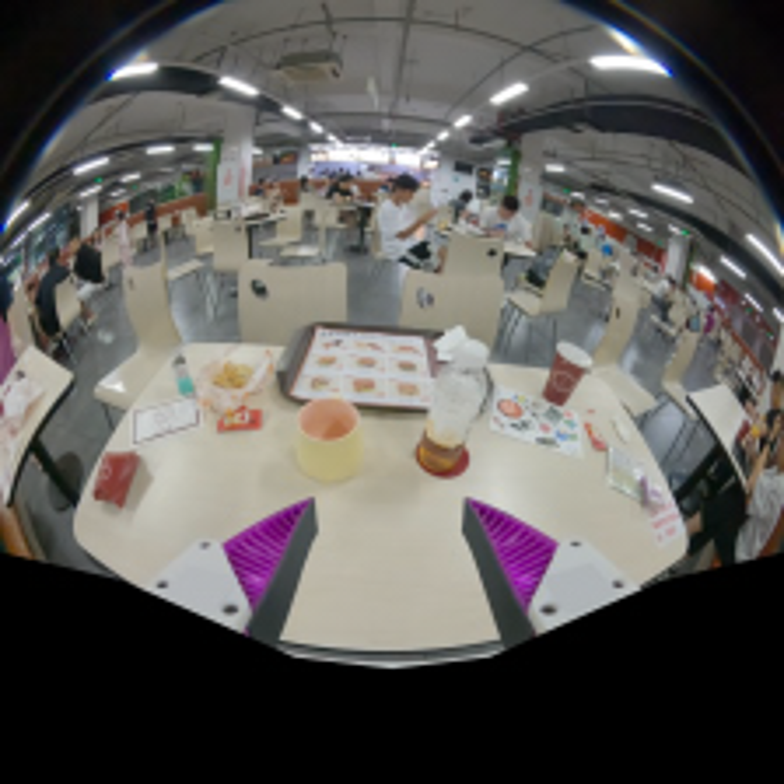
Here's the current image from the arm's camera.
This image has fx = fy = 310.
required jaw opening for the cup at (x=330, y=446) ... 3.3 in
